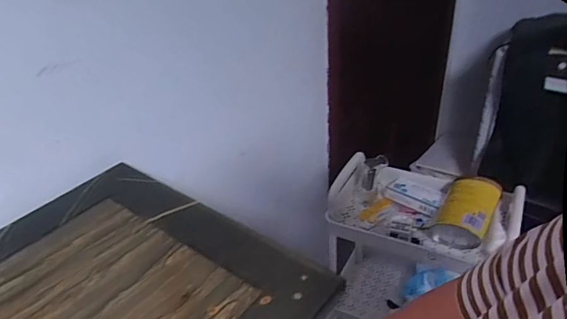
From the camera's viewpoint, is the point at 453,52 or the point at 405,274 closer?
the point at 405,274

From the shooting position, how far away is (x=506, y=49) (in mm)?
1365

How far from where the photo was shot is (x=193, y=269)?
19.44 inches

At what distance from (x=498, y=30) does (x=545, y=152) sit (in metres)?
0.539

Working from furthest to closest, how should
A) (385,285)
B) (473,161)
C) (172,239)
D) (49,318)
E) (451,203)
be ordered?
(473,161) → (385,285) → (451,203) → (172,239) → (49,318)

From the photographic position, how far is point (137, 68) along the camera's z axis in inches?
41.25

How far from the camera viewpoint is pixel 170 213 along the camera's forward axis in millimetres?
586

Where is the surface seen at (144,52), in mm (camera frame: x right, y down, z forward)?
(-331, -256, 1010)

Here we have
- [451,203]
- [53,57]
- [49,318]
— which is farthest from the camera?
[451,203]

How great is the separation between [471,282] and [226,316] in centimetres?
24.0

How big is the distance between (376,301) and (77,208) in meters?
0.776

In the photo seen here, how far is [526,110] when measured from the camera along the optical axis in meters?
1.472

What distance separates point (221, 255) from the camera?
515 millimetres

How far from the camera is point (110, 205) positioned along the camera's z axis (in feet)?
1.981

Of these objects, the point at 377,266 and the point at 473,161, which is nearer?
the point at 377,266

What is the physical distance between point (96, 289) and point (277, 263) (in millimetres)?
209

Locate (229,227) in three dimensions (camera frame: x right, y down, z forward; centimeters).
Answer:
(-7.1, 9.0, 55.7)

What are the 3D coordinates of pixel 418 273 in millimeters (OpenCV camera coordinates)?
(340, 288, 1063)

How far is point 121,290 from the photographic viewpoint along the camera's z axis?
0.479 m

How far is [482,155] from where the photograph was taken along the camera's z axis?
1.619 m

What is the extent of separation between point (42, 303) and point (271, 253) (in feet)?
0.857

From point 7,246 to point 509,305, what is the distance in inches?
22.77

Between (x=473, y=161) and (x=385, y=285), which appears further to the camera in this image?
(x=473, y=161)
